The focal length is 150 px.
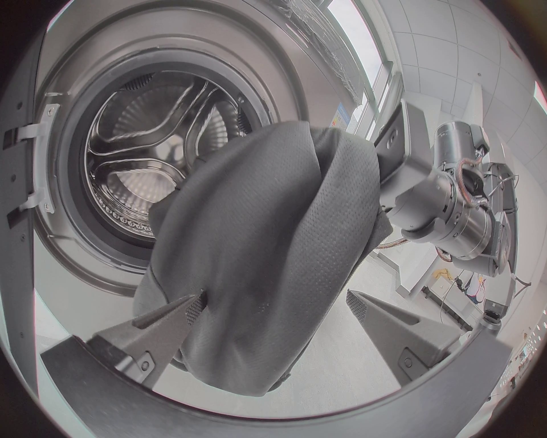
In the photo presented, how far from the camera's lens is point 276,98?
0.183 metres

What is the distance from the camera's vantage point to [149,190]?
365mm

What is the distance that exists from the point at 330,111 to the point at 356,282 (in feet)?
4.260

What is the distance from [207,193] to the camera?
9.3 centimetres

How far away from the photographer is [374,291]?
106.2 cm

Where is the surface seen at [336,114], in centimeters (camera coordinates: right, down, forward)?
(13.0, -21.5, 25.3)

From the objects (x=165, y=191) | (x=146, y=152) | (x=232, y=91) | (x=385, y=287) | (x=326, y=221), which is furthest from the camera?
(x=385, y=287)

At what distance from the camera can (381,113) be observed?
1.481 metres

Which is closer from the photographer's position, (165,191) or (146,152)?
(146,152)

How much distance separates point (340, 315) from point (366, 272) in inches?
37.32

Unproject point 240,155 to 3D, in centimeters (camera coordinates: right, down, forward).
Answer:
(-2.1, -4.2, 9.2)

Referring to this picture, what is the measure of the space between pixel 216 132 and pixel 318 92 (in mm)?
334

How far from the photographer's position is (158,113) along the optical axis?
0.908 ft

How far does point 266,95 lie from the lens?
0.573ft

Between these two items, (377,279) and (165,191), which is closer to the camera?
(165,191)

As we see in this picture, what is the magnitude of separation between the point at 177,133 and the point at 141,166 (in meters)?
0.141

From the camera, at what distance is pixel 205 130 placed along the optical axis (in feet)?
1.245

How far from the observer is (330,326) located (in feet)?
1.946

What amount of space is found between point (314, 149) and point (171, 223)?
10.9 cm

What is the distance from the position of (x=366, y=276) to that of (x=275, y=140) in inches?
64.15

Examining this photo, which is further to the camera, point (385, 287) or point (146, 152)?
point (385, 287)

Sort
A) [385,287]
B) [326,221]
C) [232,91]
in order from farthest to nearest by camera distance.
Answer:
1. [385,287]
2. [232,91]
3. [326,221]

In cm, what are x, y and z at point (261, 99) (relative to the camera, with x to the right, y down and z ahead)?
(-1.5, -16.4, 16.9)
